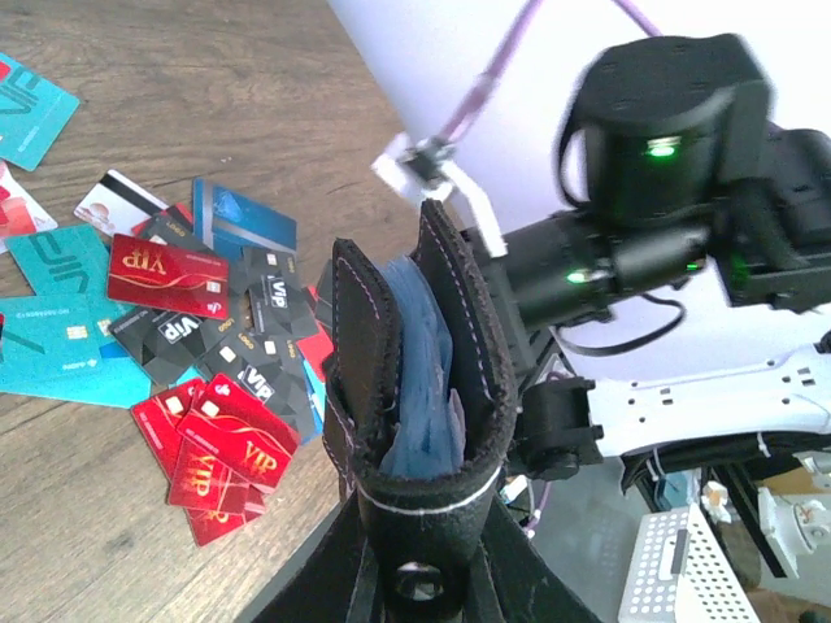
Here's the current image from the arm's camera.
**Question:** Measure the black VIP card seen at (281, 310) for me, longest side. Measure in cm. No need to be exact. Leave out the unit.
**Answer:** 9

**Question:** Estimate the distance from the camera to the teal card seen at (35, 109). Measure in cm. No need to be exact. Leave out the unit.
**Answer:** 36

